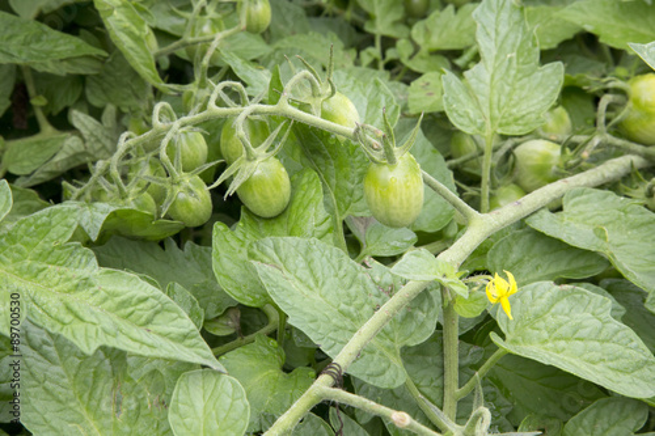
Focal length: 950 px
Measured across, the green tomato at (x=394, y=191) comes to 1 inch.
Going straight from the green leaf at (x=341, y=303) to the green tomato at (x=394, y=191) covers 2 inches.
The green leaf at (x=341, y=303) measures 2 inches across.
In the real world, the longest dimension of the green leaf at (x=341, y=303) is about 3 inches.
